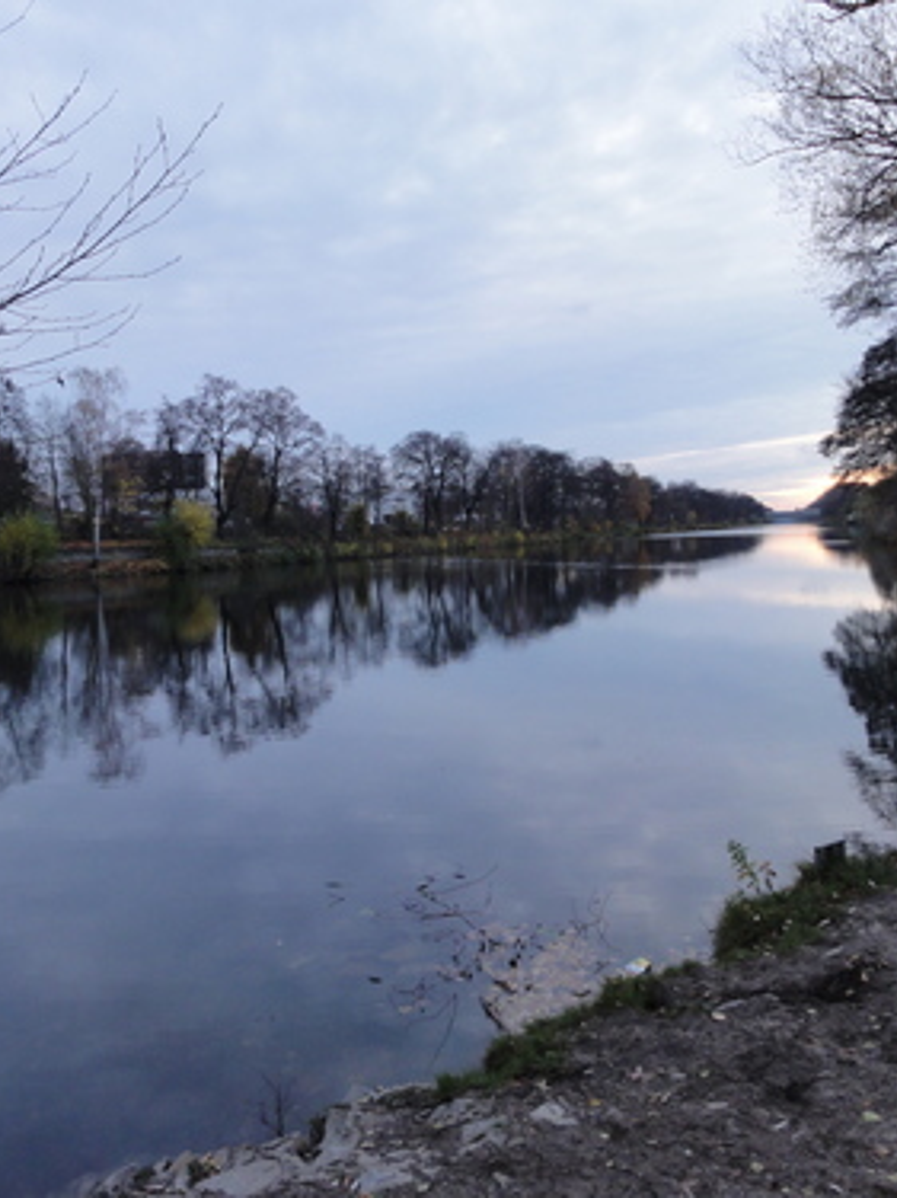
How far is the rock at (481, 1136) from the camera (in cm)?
374.4
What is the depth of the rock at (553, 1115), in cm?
381.0
